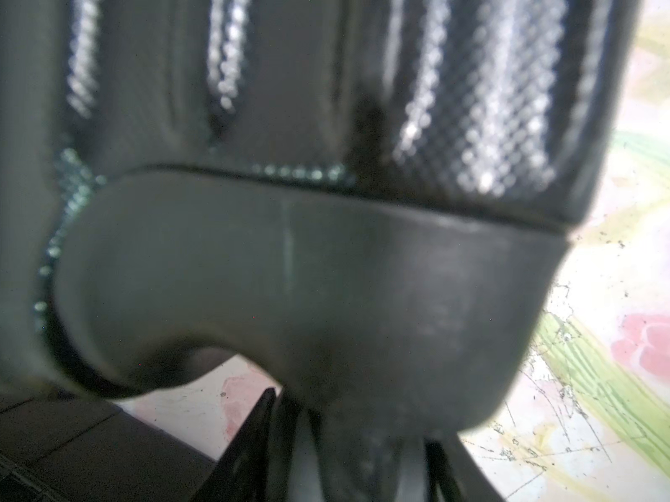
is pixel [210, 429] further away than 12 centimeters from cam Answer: yes
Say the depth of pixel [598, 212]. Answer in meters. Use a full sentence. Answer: The camera is separated from pixel [598, 212] by 0.209 meters.
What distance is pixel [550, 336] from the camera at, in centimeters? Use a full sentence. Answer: The camera sees pixel [550, 336] at a depth of 21.9 centimeters.
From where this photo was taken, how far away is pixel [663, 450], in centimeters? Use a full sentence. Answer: The range from the camera to pixel [663, 450] is 20.4 centimeters.
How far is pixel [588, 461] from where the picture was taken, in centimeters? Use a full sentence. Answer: Pixel [588, 461] sits 21.6 centimeters from the camera.
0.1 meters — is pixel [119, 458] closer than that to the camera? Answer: no
